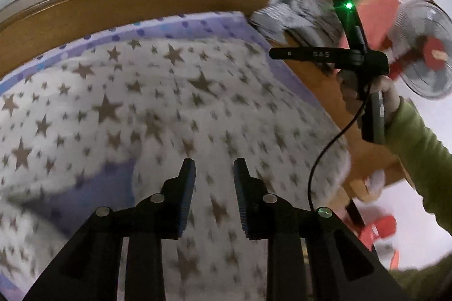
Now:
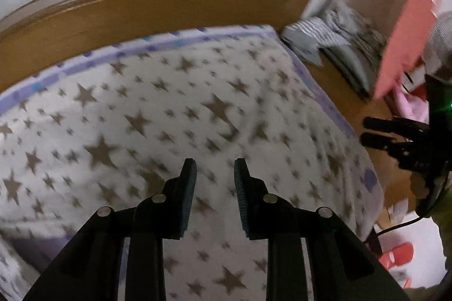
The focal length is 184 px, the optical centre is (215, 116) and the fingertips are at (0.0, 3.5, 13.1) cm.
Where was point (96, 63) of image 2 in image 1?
[95, 45]
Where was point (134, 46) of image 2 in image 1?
[126, 30]
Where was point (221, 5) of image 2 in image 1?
out of view
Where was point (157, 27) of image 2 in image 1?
[144, 14]
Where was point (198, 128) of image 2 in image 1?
[185, 88]
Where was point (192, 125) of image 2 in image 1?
[179, 87]
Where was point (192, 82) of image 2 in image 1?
[177, 57]
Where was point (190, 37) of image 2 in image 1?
[172, 22]
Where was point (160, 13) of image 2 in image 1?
[147, 3]
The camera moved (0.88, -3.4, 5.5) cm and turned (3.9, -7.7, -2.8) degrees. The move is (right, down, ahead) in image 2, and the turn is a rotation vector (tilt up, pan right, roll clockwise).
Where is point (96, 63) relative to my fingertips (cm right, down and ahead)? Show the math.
Match in image 1: (95, 45)
Lens distortion: too large to triangulate
Estimated depth ~ 19.7 cm
Right of the camera ~ -15.5 cm
Down from the camera ~ -6.9 cm
From the fingertips = (right, down, depth) - fingertips = (-15.5, -6.9, 19.7) - (0.0, 3.5, 13.1) = (-15.5, -10.4, 6.6) cm
Between the fingers? no
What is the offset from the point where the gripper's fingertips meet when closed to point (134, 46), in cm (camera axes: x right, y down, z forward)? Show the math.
Match in image 1: (126, 30)
Lens distortion: too large to triangulate
Estimated depth ~ 22.1 cm
Right of the camera ~ -11.1 cm
Down from the camera ~ -9.7 cm
From the fingertips = (right, down, depth) - fingertips = (-11.1, -9.7, 22.1) - (0.0, 3.5, 13.1) = (-11.1, -13.2, 9.0) cm
Between the fingers? no
